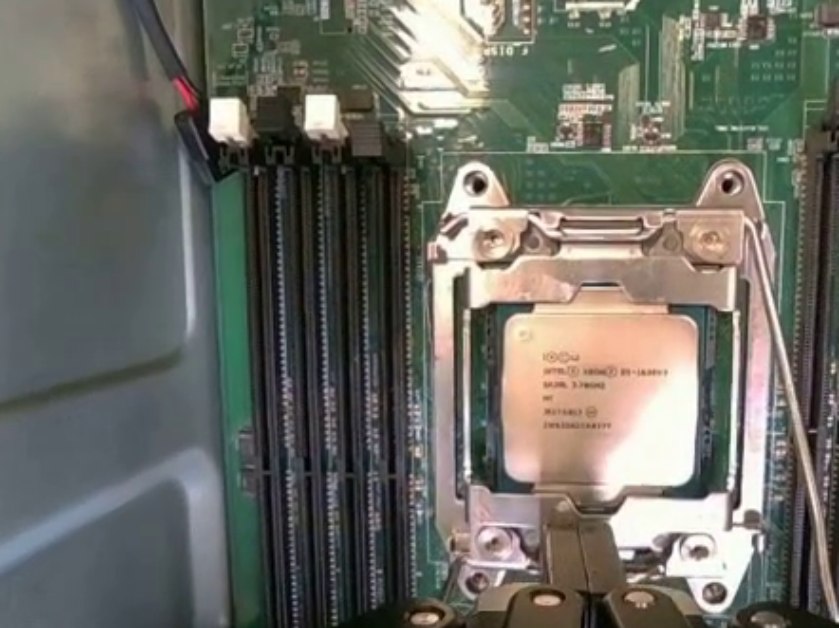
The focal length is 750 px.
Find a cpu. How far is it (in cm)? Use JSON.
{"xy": [596, 395], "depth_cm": 16.3}
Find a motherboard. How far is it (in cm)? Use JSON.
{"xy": [671, 54], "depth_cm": 16.1}
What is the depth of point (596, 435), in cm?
16.4
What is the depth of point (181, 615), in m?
0.175
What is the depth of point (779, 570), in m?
0.173
